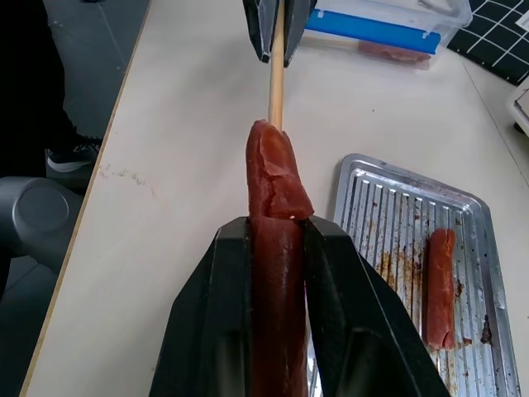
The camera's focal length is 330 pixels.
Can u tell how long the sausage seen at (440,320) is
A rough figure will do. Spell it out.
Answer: Nine centimetres.
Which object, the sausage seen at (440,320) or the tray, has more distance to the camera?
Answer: The tray.
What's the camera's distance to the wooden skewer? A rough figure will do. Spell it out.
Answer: Thirteen centimetres.
